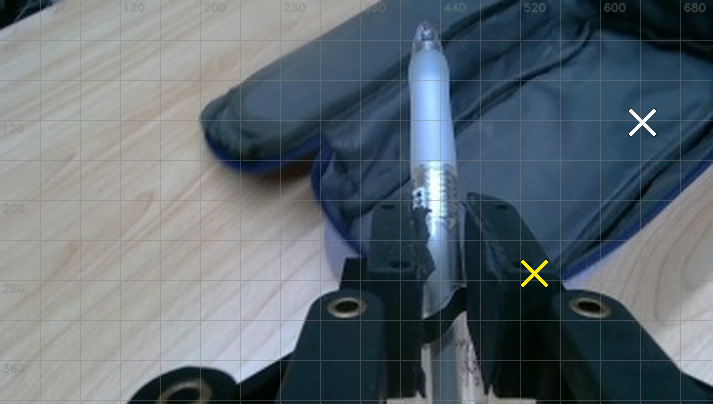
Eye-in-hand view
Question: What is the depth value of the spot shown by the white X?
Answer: 21.1 cm

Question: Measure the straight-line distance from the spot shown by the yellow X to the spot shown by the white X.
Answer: 18.2 cm

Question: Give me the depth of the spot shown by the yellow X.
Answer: 7.2 cm

